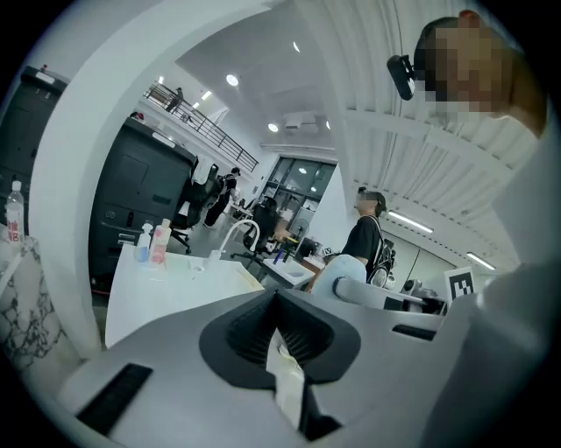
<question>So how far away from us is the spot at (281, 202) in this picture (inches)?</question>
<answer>242.5 inches or so.</answer>
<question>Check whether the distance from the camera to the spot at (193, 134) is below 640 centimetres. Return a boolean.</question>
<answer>True</answer>
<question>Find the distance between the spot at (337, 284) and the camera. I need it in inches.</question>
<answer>Roughly 5.6 inches from the viewpoint.</answer>
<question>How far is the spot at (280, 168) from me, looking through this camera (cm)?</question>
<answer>Roughly 662.3 centimetres from the viewpoint.</answer>
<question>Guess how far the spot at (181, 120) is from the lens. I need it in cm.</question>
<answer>It's about 355.0 centimetres away.</answer>
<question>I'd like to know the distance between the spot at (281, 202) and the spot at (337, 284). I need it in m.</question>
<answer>Approximately 6.116 metres.</answer>
